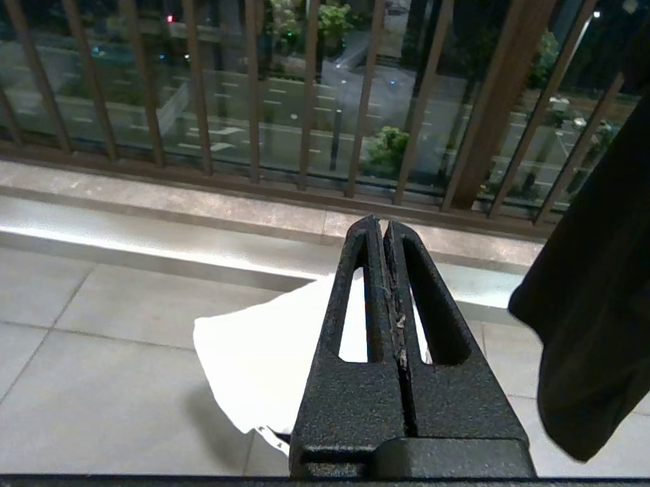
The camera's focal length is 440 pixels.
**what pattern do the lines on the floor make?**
A grid of tile joints

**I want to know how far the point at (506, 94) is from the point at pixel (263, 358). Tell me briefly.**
Looks like 28.4 in.

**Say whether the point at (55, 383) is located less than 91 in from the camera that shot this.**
yep

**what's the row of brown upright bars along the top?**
It's a railing.

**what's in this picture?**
A black gripper is over a white cloth-like item on a tiled floor, with dark fabric hanging at the right and a railing overlooking a street at night.

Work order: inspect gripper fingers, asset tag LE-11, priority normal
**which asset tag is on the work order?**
LE-11

